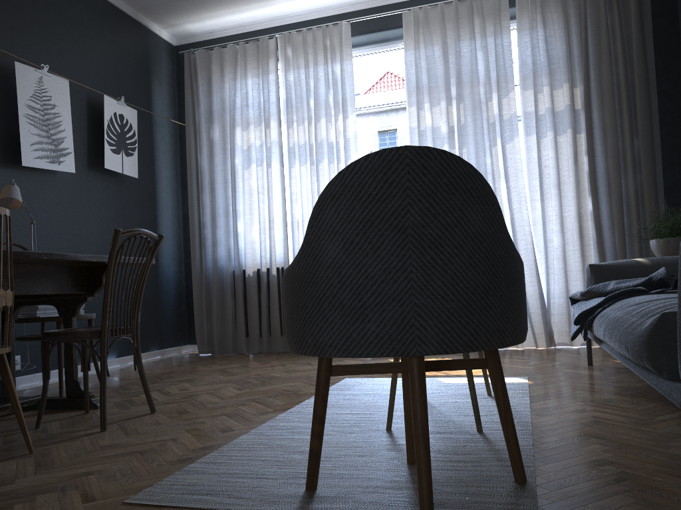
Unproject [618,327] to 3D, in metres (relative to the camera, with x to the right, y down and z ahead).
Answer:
(0.98, 0.22, 2.07)

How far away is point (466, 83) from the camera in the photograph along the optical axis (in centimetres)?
468

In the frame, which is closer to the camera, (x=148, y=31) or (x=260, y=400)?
(x=260, y=400)

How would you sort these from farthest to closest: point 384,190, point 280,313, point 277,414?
point 280,313
point 277,414
point 384,190

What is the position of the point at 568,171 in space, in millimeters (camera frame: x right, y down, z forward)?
(1706, -696, 4416)

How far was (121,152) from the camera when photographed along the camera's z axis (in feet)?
15.2

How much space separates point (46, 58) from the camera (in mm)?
4085

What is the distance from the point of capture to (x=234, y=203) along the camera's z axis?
523 centimetres

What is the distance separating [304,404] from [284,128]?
3070mm

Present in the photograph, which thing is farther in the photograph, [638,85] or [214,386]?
[638,85]

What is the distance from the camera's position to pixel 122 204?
4763 mm

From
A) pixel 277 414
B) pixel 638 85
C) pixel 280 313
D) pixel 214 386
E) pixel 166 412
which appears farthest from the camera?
pixel 280 313

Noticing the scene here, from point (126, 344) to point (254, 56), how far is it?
271 centimetres

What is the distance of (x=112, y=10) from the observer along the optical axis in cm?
480

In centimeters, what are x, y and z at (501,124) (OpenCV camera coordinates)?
(124, -108, 454)

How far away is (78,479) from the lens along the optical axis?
1.72 m

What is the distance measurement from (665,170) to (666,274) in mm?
2198

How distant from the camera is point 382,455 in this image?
70.4 inches

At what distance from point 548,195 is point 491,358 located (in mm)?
3258

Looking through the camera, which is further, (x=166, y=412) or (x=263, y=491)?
(x=166, y=412)

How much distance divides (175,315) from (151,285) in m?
0.45

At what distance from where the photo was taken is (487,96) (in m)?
4.57

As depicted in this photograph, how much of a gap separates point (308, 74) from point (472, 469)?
4.12 metres
